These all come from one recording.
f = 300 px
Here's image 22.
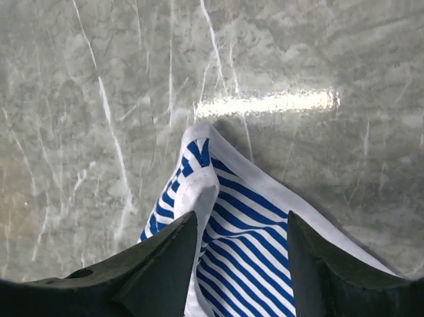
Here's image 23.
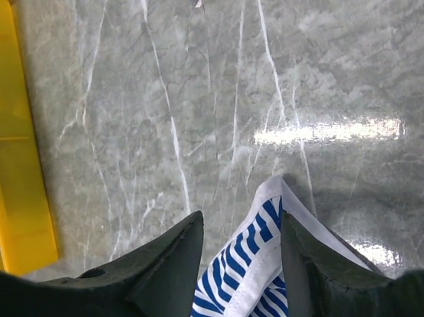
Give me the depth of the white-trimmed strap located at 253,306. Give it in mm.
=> 189mm
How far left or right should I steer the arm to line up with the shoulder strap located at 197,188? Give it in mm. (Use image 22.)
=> 25mm to the left
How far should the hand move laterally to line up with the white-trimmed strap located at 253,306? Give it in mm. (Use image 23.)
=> 7mm to the right
